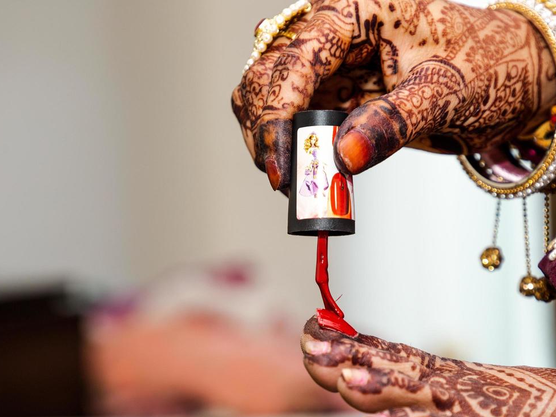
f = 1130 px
the red nail polish brush at pixel (x=319, y=198) width estimate: 2cm
the red nail polish brush at pixel (x=319, y=198) len: 7cm
